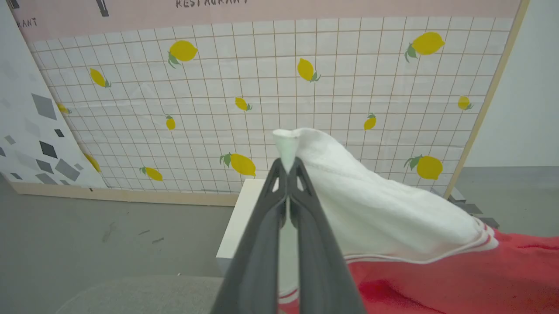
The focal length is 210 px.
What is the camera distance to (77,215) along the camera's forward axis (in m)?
0.844

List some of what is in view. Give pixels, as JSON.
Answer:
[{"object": "garment", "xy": [384, 218]}]

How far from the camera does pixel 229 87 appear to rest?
22.75 inches

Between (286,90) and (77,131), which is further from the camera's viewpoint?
(77,131)

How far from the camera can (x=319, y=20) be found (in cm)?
48.1

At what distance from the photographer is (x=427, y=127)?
0.585m

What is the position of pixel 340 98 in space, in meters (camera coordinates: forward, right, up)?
(0.568, 0.167, 0.134)

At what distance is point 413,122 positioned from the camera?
58.3cm

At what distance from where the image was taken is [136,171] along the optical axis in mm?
777

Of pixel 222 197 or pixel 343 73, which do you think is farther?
pixel 222 197

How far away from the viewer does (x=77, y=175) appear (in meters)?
0.821

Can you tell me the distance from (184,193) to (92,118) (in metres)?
0.390

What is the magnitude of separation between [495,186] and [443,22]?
75.3 centimetres

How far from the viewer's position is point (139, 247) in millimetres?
708

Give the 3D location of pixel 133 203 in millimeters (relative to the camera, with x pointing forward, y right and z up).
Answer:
(879, -608, -234)

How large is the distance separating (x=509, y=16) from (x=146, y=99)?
934mm

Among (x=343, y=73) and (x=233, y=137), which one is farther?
(x=233, y=137)

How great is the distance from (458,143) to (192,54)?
778mm
